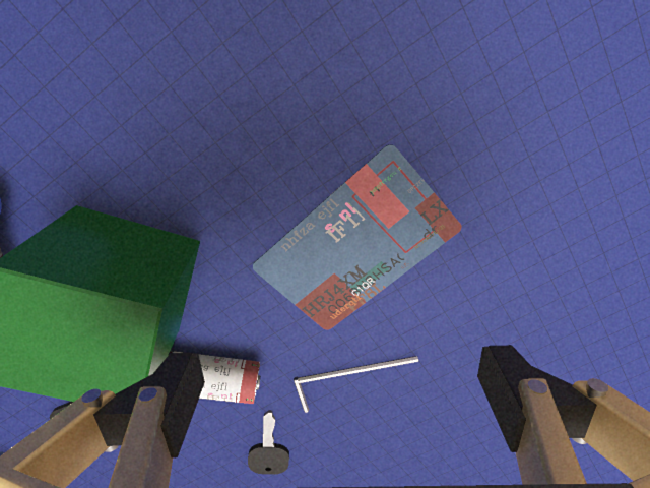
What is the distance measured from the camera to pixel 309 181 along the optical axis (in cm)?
17.3

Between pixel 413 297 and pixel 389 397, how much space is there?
0.228 feet

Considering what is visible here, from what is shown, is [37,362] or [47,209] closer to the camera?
[37,362]

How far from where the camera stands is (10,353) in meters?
0.142

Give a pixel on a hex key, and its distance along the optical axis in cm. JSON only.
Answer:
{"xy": [345, 372], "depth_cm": 21.9}

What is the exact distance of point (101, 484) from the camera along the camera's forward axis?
26.0cm

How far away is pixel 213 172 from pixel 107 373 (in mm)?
88

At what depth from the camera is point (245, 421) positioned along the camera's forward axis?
0.238 metres

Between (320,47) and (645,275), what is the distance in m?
0.191

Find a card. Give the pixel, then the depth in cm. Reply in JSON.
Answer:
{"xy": [359, 240], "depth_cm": 18.5}

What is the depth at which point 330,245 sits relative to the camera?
186 millimetres

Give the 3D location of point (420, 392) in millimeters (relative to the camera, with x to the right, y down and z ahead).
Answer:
(56, 86, 232)

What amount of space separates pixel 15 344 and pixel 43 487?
76mm

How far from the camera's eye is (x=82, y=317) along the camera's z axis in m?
0.136

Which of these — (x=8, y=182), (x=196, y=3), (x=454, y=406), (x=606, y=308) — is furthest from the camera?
(x=454, y=406)

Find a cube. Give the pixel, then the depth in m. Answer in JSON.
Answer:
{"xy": [90, 304], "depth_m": 0.134}

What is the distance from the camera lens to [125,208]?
0.577 feet

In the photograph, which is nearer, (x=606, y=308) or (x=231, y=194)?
(x=231, y=194)

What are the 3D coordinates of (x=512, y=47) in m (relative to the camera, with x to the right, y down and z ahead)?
(0.071, -0.074, 0.151)

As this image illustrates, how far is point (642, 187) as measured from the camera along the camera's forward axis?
0.586 ft
